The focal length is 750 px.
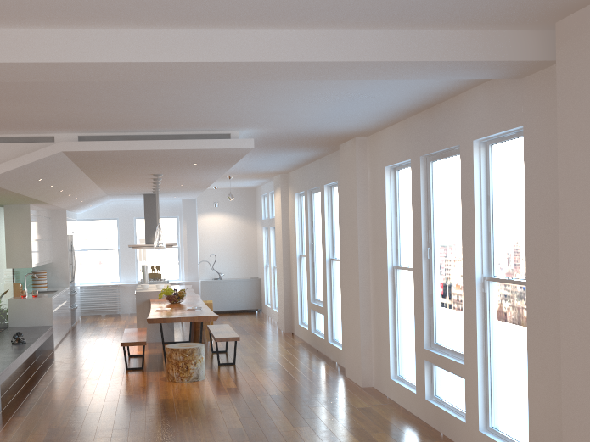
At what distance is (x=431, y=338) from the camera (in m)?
6.62

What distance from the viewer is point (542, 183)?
4644mm

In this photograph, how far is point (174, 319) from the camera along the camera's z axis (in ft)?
30.0

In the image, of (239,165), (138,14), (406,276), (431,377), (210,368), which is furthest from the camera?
(239,165)

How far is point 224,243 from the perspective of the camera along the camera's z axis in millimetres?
16545

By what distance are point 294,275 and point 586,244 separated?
8695 mm

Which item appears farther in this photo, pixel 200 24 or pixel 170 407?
pixel 170 407

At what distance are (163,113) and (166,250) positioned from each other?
11.1 m

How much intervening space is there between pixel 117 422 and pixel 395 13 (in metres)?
4.62

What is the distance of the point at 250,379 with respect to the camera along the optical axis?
871 centimetres

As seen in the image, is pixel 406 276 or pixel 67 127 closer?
pixel 67 127

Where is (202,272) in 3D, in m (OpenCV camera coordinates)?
(-2.04, 1.14, 16.44)

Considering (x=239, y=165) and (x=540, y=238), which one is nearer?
(x=540, y=238)

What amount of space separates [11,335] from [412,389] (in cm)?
608

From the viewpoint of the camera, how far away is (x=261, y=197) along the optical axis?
1594 centimetres

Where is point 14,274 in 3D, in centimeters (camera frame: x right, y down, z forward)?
(-461, 87, 1208)

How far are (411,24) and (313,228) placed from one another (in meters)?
7.20

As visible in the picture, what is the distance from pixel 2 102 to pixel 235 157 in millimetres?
3091

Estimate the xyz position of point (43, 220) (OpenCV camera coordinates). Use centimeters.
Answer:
(-437, -2, 1286)

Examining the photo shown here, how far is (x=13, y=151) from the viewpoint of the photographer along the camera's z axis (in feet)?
22.7

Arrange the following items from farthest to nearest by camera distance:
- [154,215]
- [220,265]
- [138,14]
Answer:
[220,265] > [154,215] > [138,14]

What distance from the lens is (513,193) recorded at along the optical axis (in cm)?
526

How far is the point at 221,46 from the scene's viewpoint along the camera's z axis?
13.3 ft
